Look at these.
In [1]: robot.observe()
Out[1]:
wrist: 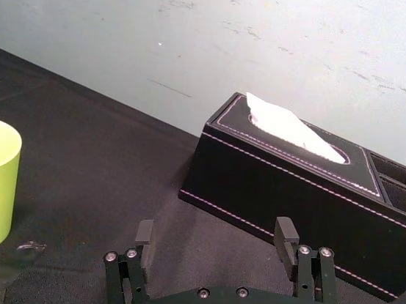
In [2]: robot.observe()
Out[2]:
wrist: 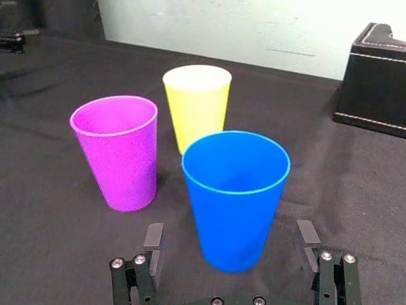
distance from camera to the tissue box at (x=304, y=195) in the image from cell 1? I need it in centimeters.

26.3 cm

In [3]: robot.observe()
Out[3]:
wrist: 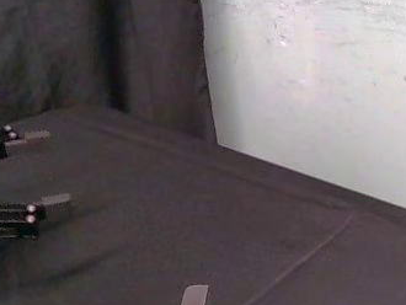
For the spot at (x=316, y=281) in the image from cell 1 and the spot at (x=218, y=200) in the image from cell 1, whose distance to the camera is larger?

the spot at (x=218, y=200) in the image from cell 1

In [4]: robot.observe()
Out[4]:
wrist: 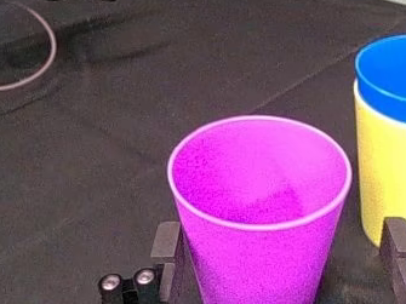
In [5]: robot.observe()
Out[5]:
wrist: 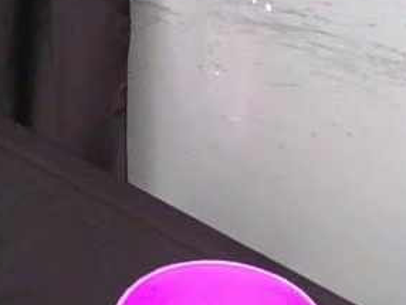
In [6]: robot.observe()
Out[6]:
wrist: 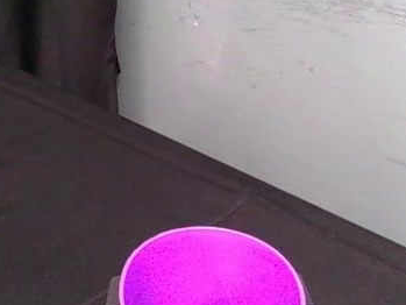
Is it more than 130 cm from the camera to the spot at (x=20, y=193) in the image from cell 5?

no

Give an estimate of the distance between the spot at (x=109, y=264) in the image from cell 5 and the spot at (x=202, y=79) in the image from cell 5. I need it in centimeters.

48.0 cm

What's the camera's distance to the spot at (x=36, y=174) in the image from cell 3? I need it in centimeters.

64.0 cm

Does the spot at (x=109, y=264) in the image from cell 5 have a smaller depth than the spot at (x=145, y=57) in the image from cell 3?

yes

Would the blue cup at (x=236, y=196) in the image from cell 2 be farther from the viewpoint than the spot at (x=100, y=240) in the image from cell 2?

no

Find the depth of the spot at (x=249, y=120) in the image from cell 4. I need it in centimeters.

18.8 cm

